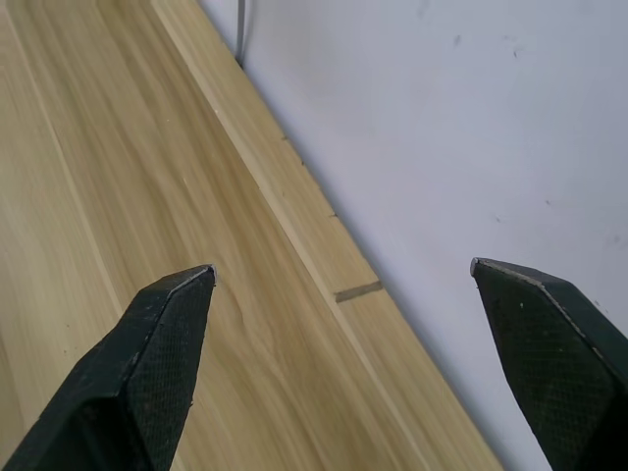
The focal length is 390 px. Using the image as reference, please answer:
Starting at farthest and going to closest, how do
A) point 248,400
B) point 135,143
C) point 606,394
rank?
point 135,143
point 248,400
point 606,394

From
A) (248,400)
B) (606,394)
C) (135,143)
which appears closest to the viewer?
(606,394)

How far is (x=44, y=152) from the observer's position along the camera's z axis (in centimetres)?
31.0

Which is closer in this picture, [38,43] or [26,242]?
[26,242]

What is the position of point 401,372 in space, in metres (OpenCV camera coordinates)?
(0.067, 0.106, 0.297)

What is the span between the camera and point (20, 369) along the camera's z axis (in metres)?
0.23

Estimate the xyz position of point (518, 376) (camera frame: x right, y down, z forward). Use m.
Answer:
(0.043, 0.030, 0.081)

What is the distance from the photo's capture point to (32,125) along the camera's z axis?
0.32 metres

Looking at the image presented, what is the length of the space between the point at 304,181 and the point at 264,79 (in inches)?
6.19

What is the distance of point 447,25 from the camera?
236 millimetres

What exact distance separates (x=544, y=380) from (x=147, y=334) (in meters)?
0.07

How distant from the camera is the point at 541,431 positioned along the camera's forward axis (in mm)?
73

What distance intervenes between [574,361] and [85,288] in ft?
0.95

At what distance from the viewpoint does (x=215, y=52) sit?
0.41 m

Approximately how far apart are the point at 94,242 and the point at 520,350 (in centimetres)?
29.2

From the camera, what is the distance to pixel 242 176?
1.143 ft

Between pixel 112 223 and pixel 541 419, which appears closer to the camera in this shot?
pixel 541 419

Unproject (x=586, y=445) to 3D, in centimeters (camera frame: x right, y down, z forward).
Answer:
(4.4, 3.4, 6.2)

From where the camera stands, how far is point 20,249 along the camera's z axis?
26.8 centimetres

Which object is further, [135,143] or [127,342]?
[135,143]

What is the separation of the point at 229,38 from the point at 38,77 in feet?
0.67

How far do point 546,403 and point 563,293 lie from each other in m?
0.02

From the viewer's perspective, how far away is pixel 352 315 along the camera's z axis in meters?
0.31
